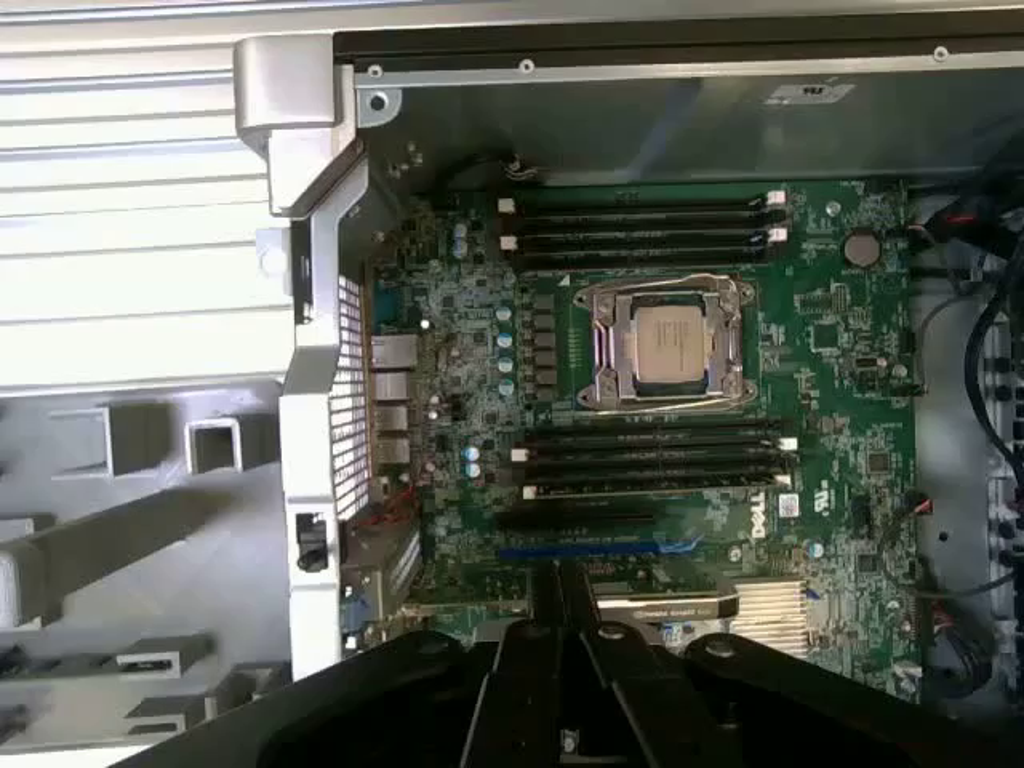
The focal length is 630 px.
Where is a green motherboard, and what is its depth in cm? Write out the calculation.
Pixel: (752, 492)
Endpoints: (408, 444), (914, 438)
Size in pixels = √((914 - 408)² + (444 - 438)²) = 506 px
Physical size ≈ 28.9 cm
Depth = focal length · physical size / size in pixels = 630 · 28.9 / 506 = 36.0 cm
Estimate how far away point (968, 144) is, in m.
0.311
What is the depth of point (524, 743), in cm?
7.4
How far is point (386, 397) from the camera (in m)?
0.331
